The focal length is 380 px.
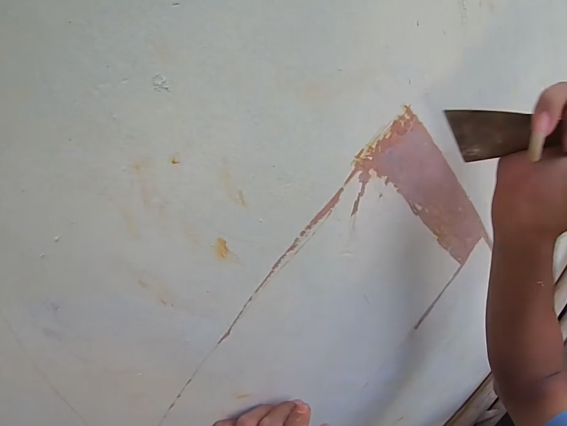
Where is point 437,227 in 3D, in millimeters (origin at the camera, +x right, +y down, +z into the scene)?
(133, 12, 310)

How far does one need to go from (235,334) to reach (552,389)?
0.30m

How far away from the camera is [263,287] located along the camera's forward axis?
0.22m

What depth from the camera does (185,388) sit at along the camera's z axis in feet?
0.72

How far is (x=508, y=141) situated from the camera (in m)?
0.20

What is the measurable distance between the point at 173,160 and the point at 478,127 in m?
0.17

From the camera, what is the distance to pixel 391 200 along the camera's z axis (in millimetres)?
248

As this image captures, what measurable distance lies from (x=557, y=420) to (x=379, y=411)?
0.30 metres

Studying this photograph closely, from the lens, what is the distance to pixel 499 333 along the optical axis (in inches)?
11.21

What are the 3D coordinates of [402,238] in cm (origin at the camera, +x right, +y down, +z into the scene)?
(9.1, 1.9, 28.1)

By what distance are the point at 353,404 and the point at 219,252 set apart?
319 mm

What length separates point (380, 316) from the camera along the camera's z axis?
327 mm

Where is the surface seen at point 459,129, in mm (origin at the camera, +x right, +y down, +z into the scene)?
(103, -51, 204)

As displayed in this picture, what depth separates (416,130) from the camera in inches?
8.97

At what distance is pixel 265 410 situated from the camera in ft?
0.85

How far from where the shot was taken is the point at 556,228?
177mm
